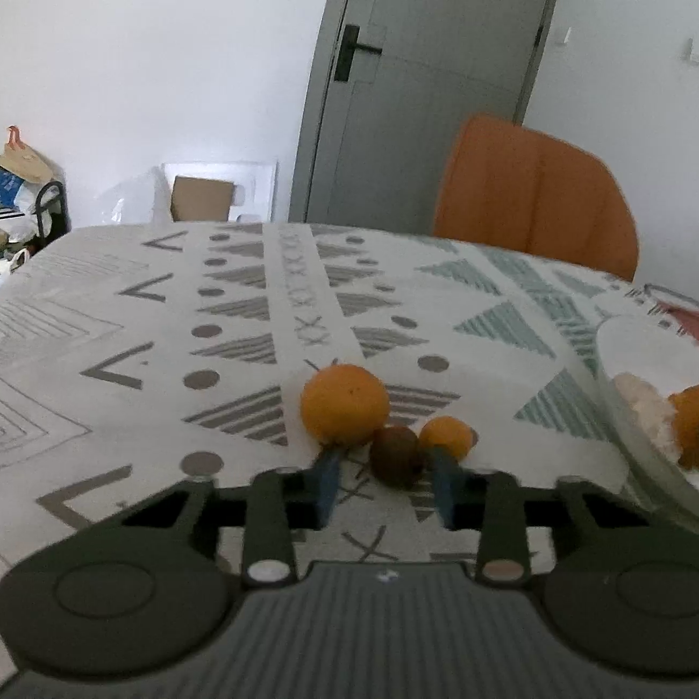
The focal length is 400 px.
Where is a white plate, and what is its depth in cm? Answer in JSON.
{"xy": [646, 350], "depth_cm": 27.0}
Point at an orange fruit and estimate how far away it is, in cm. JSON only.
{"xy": [344, 401], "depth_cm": 16.1}
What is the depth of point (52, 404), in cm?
14.5
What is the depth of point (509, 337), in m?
0.272
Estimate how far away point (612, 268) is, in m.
0.686
